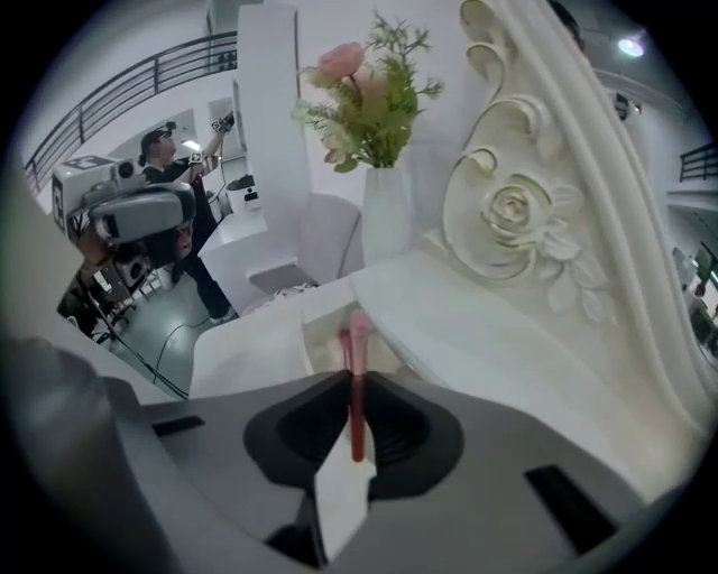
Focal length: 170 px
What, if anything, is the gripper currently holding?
The gripper is holding a slim pink and red stick that resembles a makeup brush.

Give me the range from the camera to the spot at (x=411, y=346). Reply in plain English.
0.133 metres.

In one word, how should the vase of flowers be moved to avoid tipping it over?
Slowly

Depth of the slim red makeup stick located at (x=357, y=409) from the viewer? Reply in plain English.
It's 0.098 metres away.

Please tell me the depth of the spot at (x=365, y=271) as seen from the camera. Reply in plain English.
0.223 metres.

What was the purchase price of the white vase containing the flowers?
The price of the vase cannot be determined from the photo.

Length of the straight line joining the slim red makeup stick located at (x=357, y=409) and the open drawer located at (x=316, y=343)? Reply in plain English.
It comes to 0.126 metres.

